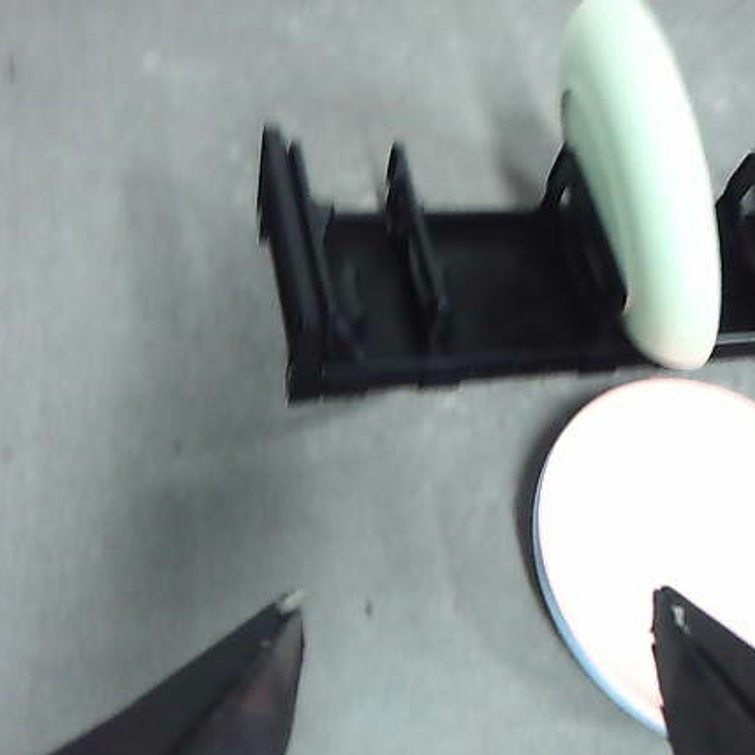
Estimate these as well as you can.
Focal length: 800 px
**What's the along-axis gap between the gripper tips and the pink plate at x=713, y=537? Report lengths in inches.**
Approx. 11.7 in

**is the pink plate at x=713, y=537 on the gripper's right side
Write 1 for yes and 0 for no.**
1

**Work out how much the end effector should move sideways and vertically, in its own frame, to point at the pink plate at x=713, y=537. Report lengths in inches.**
Right by 5.2 in and down by 5.8 in

